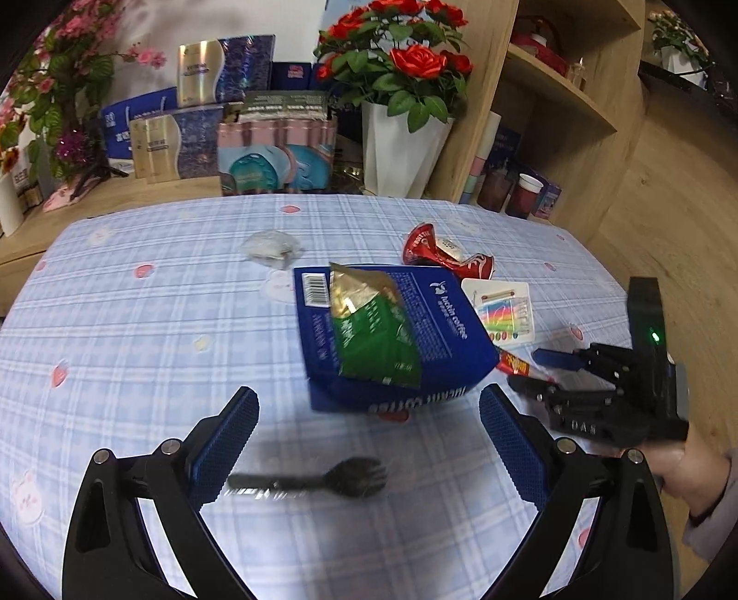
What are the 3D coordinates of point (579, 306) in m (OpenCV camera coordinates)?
(0.342, -0.001, 0.364)

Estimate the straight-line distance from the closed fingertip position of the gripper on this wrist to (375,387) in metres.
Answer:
0.041

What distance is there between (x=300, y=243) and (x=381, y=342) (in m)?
0.207

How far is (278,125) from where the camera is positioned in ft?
1.164

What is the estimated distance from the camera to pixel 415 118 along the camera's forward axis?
331 millimetres

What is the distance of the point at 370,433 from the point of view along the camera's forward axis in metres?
0.189

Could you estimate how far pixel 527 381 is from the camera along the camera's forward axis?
22.1 cm

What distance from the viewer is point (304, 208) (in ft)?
1.309

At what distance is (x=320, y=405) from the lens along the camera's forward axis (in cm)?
18.1

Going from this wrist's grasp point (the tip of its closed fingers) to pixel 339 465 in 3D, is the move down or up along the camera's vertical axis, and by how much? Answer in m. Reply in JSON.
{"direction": "down", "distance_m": 0.072}

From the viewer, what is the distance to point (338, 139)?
0.606 m

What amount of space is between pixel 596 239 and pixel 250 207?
35.46 inches

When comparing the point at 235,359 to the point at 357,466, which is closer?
the point at 357,466

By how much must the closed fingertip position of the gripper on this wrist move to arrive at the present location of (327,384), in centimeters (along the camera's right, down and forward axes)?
(-2.3, 1.1, 3.3)

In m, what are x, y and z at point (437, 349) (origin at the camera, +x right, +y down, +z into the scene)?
(0.052, 0.031, 0.204)

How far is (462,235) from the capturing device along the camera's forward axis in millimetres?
428

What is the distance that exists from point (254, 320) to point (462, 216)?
40.9 centimetres

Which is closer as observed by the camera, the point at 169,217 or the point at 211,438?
the point at 211,438

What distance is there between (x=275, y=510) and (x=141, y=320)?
0.691 feet

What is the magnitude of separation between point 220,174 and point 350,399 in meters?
0.434

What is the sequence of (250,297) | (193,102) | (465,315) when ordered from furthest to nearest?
(193,102) → (250,297) → (465,315)

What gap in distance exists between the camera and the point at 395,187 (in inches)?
19.77

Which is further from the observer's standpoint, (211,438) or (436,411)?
(436,411)

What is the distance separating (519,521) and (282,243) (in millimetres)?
340

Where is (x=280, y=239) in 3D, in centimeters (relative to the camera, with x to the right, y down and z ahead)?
(-9.2, -7.2, 28.7)

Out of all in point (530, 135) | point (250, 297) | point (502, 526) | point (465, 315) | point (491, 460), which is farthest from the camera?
point (530, 135)

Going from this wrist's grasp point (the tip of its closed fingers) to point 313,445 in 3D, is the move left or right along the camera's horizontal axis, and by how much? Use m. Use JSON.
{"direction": "left", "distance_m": 0.037}
